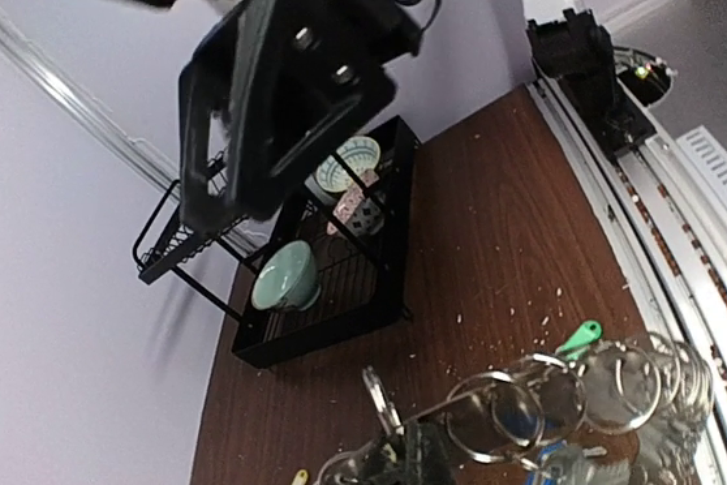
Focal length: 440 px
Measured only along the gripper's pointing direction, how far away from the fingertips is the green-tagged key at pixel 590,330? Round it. ~23 centimetres
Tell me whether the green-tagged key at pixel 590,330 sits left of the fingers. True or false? False
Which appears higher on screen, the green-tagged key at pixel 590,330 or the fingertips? The green-tagged key at pixel 590,330
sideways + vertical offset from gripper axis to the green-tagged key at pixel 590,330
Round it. 17 centimetres right, 16 centimetres down
